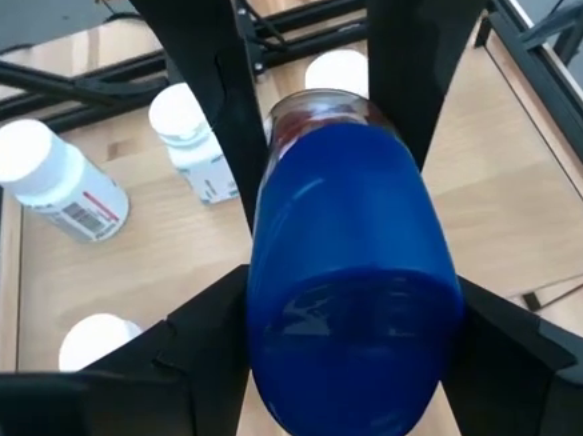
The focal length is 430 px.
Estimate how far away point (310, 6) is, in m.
0.585
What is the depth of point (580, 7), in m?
0.482
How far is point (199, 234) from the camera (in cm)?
32.0
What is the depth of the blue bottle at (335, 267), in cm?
7.7
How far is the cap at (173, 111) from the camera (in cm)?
27.0
